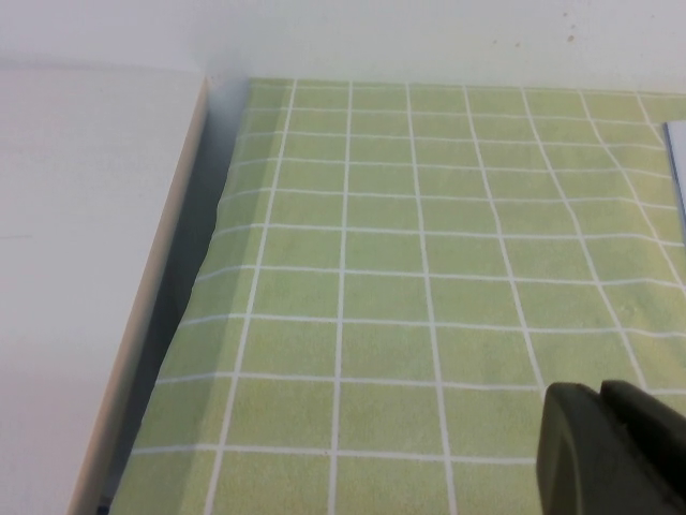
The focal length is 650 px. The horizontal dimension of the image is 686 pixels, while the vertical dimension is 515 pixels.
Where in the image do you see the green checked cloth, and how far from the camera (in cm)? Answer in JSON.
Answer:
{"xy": [428, 246], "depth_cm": 39.4}

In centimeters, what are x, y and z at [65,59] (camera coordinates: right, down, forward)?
(-23.8, -18.0, 56.9)

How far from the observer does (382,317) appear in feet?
1.135

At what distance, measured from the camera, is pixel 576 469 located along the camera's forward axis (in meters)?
0.085

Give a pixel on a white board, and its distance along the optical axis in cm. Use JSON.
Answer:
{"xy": [86, 268], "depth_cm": 37.3}

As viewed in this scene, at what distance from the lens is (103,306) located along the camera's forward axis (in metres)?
0.351

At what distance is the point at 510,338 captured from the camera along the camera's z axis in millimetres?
336

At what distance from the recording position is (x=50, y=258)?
0.380 m

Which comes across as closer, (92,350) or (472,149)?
(92,350)

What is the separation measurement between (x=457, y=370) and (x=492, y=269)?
0.083 meters

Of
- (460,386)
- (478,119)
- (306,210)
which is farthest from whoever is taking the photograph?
(478,119)

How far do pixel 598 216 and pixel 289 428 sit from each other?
25.3cm

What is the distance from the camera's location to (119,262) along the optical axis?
0.379 metres

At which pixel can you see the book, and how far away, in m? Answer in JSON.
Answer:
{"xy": [679, 161], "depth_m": 0.475}

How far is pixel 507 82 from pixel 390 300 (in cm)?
30.0

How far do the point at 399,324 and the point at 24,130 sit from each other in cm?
33.5

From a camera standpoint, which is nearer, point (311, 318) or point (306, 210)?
point (311, 318)

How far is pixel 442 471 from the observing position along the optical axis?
0.276 m

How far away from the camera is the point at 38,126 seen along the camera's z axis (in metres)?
0.498

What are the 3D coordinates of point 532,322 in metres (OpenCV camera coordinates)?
(0.103, 0.030, 0.345)
